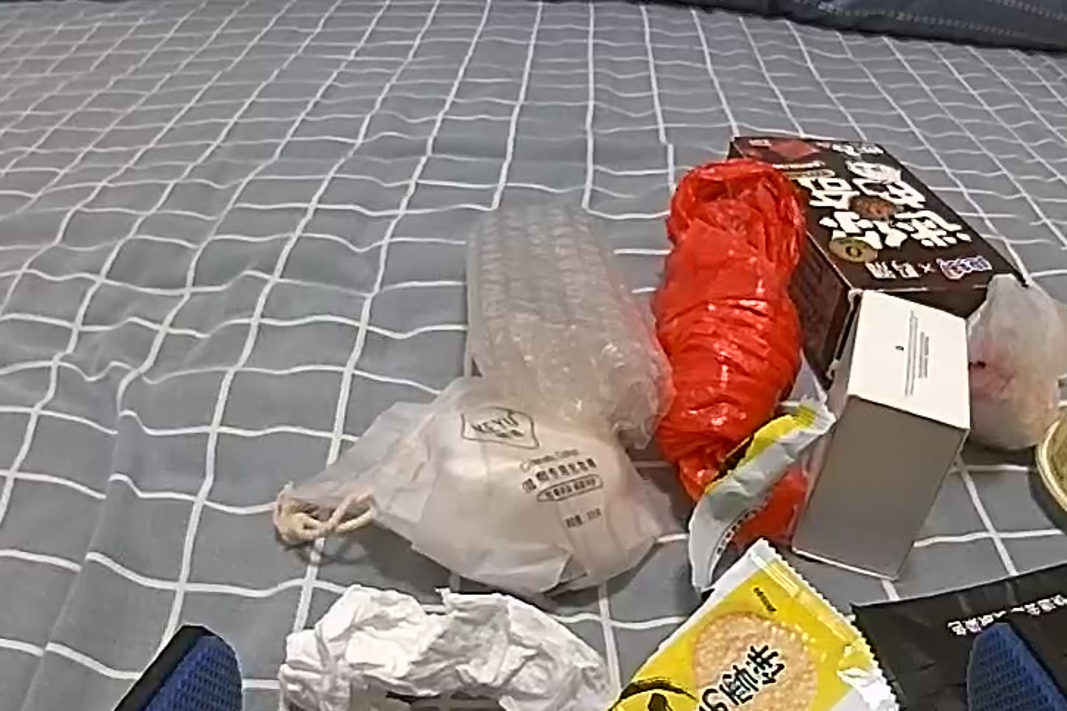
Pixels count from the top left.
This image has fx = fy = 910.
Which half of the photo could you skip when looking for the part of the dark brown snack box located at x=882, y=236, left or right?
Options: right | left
left
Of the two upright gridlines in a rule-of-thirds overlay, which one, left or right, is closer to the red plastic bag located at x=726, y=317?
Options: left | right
right
